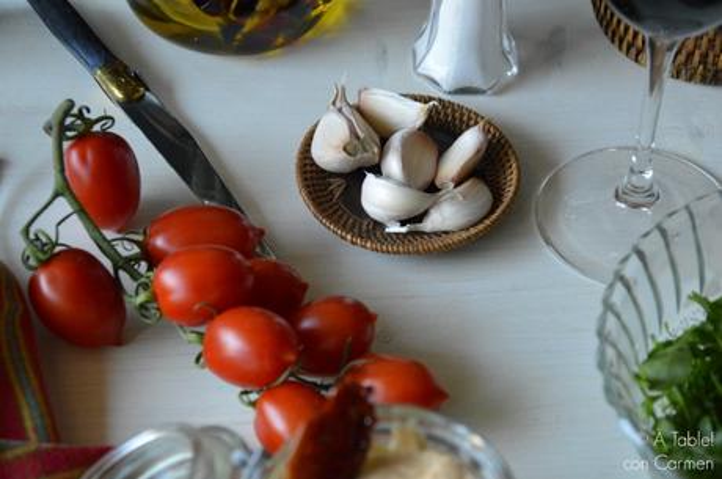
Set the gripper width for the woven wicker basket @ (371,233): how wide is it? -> about 3.5 in
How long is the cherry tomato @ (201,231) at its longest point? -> about 1.8 in
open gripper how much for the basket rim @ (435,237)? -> about 3.4 in
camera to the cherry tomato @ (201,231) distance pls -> about 25.6 in
